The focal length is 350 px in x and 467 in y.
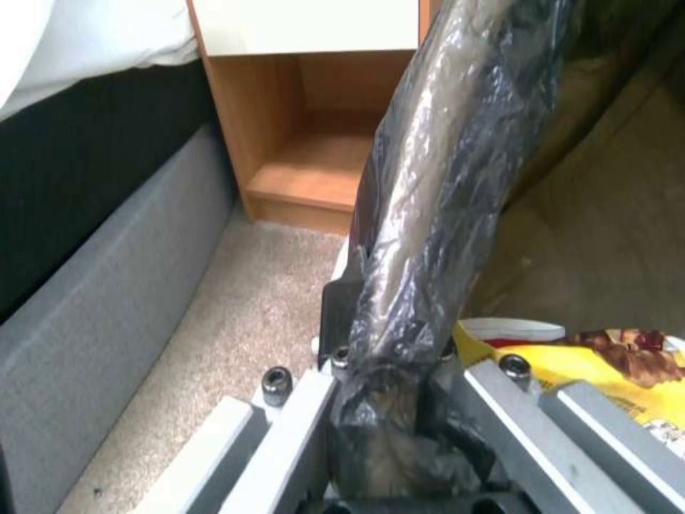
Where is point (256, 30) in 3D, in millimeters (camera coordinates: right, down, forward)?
(-133, -263, 535)

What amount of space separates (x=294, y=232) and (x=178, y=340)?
0.294 metres

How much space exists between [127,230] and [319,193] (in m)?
0.359

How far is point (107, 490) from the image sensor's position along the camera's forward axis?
20.03 inches

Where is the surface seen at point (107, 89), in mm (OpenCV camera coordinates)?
(-333, -180, 491)

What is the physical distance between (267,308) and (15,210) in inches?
14.90

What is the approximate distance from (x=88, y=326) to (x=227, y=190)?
1.175 feet

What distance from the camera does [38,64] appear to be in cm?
38.5

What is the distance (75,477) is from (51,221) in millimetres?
286

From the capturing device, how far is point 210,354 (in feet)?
2.072

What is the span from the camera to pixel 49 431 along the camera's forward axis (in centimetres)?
46.9

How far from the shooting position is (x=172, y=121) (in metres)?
0.612

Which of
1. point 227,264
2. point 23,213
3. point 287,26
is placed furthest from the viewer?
point 227,264

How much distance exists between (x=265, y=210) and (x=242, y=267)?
122 mm

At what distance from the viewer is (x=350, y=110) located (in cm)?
95.3

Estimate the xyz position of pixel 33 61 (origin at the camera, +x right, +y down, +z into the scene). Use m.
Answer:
(-0.337, -0.162, 0.378)

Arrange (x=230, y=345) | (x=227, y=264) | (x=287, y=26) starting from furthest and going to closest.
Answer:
(x=227, y=264)
(x=230, y=345)
(x=287, y=26)

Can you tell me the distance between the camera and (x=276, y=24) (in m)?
0.516

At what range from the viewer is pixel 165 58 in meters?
0.563

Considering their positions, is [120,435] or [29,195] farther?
[120,435]

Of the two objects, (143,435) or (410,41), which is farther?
(143,435)

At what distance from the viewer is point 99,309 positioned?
51.4 cm

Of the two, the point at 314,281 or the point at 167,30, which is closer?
the point at 167,30
